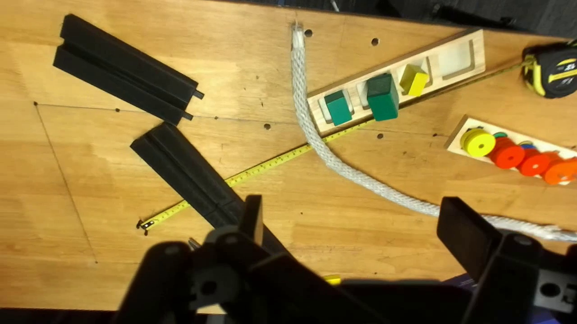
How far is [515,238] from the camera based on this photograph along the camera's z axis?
0.117 m

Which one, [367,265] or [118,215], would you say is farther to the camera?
[367,265]

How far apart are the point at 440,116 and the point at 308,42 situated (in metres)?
0.206

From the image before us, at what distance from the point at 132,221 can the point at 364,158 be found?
0.386 metres

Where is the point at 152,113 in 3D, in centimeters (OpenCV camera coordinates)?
(-17.6, -6.4, 42.0)

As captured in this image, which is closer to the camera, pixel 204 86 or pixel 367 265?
pixel 204 86

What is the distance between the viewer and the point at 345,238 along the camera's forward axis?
22.73 inches

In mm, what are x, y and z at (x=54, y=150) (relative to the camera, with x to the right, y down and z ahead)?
(-331, -18, 463)

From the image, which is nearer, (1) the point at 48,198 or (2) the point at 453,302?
(2) the point at 453,302

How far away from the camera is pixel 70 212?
1.734ft

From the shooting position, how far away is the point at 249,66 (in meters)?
0.403

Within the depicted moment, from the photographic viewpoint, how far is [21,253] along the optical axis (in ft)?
1.909

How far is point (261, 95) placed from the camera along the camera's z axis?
1.392ft

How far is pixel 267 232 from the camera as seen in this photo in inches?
22.01

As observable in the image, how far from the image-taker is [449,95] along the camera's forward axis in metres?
0.430

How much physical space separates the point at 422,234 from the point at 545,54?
323mm

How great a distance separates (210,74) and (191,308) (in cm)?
34.3
